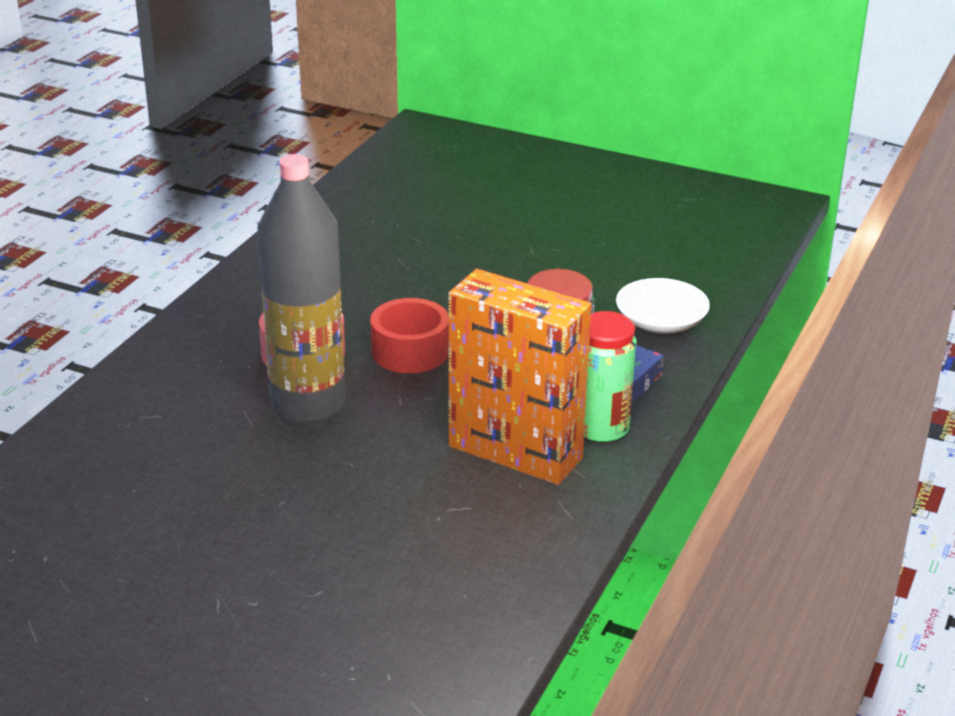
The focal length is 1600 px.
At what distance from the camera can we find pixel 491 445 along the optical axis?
1.774 metres

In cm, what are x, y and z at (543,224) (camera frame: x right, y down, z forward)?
(9.2, -18.8, 225.1)

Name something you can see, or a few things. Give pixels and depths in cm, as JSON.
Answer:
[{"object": "bowl", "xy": [662, 305], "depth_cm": 206.2}, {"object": "box", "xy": [518, 375], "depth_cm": 170.5}]

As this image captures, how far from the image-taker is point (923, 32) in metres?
4.042

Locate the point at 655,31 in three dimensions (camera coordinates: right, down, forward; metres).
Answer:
(0.257, -0.473, 2.319)

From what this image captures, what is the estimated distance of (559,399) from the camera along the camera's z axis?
169.2cm

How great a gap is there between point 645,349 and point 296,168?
1.620ft

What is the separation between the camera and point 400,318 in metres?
1.989

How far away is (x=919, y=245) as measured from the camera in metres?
1.751

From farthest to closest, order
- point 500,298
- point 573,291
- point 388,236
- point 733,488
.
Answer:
point 388,236
point 573,291
point 500,298
point 733,488

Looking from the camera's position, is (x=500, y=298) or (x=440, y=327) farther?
(x=440, y=327)

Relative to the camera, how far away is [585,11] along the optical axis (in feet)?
7.714

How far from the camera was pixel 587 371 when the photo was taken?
172.8 centimetres

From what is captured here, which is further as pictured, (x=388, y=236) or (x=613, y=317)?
(x=388, y=236)

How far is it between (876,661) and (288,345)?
1.286 m

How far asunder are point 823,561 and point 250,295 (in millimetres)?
836

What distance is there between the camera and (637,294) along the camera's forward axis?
6.765ft

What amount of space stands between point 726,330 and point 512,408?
1.346 feet
